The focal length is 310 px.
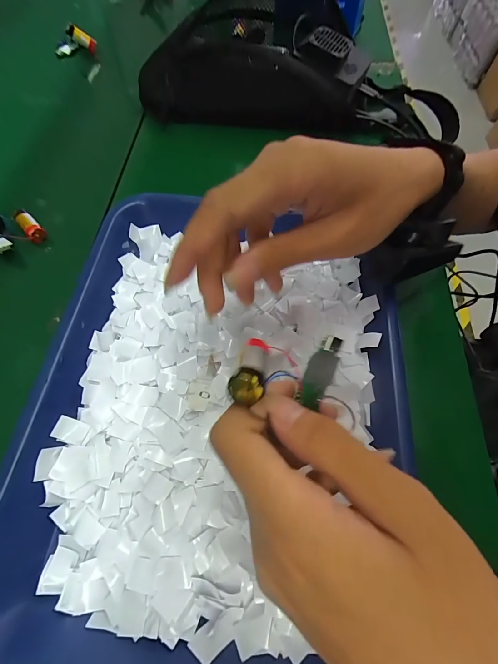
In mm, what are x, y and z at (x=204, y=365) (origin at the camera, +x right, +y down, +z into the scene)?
(-34, 25, 232)

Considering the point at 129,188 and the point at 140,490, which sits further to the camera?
the point at 129,188

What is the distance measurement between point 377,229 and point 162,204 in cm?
20.5

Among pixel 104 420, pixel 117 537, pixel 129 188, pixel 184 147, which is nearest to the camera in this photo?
pixel 117 537

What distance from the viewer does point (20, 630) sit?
0.535ft

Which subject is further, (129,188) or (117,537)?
(129,188)

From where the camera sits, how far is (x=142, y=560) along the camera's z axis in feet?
0.59

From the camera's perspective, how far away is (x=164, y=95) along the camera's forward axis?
37.3 cm

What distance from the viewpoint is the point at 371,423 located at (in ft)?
0.69

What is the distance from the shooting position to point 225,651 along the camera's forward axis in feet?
0.54

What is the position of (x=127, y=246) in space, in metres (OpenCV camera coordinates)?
(-0.111, -0.078, 0.281)

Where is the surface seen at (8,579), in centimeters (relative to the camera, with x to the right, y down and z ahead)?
(-14.0, 14.5, 18.0)

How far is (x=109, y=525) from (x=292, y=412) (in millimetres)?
153

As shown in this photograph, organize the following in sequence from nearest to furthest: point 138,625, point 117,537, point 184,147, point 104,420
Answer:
point 138,625
point 117,537
point 104,420
point 184,147

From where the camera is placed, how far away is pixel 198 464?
0.671 feet

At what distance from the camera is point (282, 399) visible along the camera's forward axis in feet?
0.44

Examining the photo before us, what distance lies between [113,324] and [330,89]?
0.34 m

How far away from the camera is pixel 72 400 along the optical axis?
222 millimetres

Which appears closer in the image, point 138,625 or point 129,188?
point 138,625

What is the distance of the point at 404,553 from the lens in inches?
3.71

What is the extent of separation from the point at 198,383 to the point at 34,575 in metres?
0.15

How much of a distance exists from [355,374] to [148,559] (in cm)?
17.6

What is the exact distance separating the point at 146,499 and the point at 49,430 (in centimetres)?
8.3
